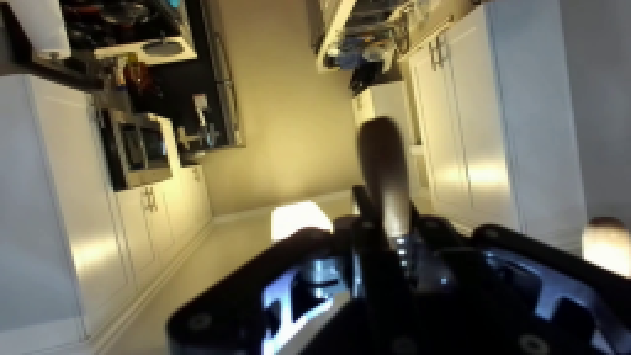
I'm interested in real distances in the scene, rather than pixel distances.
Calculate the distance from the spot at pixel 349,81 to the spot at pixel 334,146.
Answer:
2.6 feet
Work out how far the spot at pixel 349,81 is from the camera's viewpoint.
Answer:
13.7 feet
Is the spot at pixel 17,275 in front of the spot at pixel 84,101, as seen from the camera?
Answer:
yes
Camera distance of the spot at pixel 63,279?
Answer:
4.3 feet
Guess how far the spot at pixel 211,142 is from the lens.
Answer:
10.2 feet
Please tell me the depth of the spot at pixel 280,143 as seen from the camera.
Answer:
13.0 feet
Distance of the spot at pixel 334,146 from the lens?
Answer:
13.5 feet
